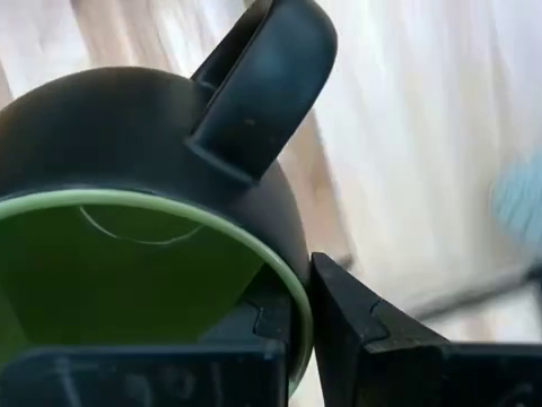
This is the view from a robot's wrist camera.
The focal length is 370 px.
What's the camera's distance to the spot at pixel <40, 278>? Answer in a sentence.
It's roughly 12.6 centimeters from the lens.

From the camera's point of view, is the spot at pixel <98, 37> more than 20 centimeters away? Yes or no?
yes

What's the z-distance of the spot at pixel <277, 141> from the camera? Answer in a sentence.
The spot at pixel <277, 141> sits about 8.6 centimeters away.

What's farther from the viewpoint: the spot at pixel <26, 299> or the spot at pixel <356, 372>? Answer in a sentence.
I'd go with the spot at pixel <26, 299>.

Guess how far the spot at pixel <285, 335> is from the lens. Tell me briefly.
6.1 centimeters.

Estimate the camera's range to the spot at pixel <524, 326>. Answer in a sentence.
The depth is 42.2 centimeters.

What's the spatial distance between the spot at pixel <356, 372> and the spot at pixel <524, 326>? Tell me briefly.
approx 47.2 centimeters

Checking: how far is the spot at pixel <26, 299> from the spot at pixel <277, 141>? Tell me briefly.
Approximately 10.3 centimeters.

